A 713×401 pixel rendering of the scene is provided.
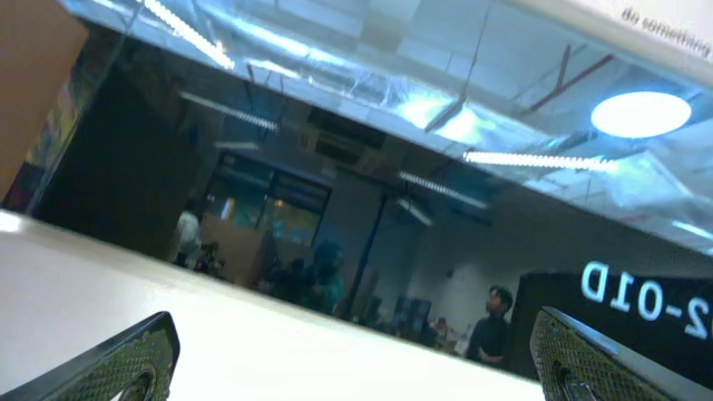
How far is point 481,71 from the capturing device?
0.544m

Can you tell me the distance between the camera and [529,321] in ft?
2.504

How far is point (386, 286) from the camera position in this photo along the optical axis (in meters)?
0.731

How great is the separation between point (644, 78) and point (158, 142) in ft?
2.601

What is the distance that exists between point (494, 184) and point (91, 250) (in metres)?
0.803

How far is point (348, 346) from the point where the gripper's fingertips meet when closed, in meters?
0.651

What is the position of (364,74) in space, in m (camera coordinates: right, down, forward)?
(0.012, -0.219, 0.623)

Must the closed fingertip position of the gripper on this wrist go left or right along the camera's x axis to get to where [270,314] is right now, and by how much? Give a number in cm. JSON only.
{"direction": "left", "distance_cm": 16.6}

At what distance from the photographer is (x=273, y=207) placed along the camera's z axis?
2.355 feet

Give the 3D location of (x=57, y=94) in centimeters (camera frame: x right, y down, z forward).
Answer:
(-51.9, -18.5, 61.8)

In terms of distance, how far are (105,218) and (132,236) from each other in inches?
2.32

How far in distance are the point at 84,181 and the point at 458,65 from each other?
2.284 feet

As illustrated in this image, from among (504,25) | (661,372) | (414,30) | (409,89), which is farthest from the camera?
(409,89)

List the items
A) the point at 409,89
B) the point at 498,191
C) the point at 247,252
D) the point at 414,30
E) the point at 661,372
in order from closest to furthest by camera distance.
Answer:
the point at 661,372 → the point at 414,30 → the point at 409,89 → the point at 247,252 → the point at 498,191

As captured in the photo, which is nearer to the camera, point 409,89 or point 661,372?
point 661,372

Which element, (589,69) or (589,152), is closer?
(589,69)

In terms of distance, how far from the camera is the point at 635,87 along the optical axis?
0.479 m

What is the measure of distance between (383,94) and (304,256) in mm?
344

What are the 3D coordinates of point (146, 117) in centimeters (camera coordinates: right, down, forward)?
(-41.1, -16.3, 69.8)

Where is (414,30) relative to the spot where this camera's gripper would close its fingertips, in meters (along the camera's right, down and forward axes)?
(0.083, -0.278, 0.420)

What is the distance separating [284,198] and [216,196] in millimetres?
131

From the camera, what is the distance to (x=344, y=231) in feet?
2.403

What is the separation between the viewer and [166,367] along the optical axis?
0.296 feet

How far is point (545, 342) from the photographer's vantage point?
0.294ft

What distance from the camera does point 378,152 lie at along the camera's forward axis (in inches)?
29.69

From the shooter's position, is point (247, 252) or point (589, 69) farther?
point (247, 252)

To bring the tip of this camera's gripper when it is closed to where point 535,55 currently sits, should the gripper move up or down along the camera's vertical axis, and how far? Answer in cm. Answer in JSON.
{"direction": "up", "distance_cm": 23.1}
